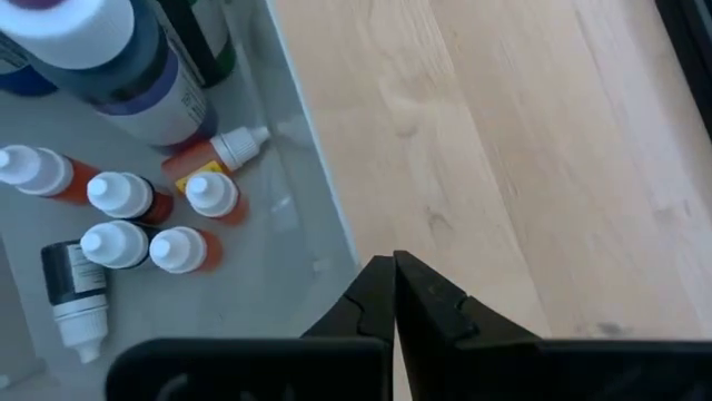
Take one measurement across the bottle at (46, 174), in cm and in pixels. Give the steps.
True size ~ 1.8 cm
Edge pixels: (42, 196), (51, 151)
Size in the image = sqrt((51 - 42)**2 + (196 - 151)**2) = 46 px
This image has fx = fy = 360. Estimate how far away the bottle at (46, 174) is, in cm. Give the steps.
Distance from the camera = focal length * true size / size in the image = 360 * 1.8 / 46 = 14.1 cm
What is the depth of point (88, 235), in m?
0.132
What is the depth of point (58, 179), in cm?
13.9
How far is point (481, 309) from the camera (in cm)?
7.0
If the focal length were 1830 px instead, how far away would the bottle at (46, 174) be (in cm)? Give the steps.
Distance from the camera = focal length * true size / size in the image = 1830 * 1.8 / 46 = 71.6 cm
